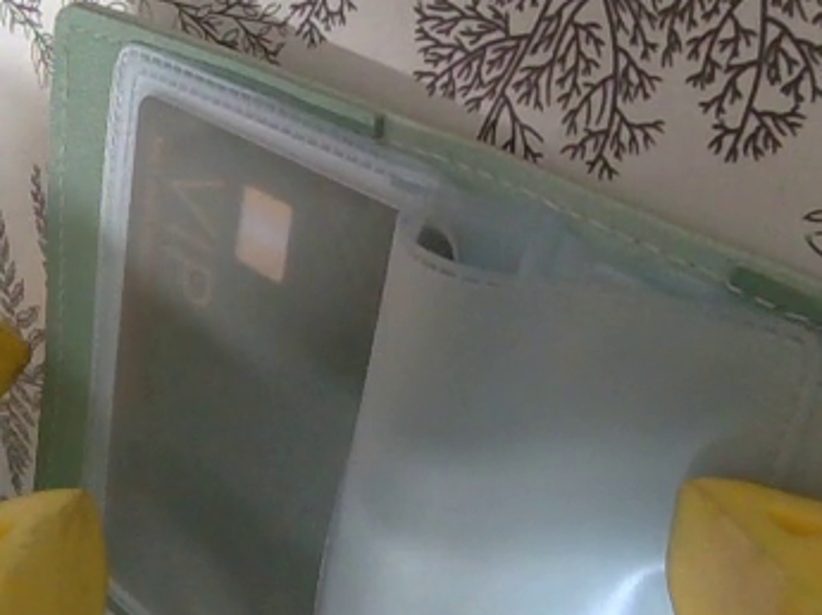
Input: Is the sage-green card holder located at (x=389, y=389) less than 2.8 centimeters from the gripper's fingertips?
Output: Yes.
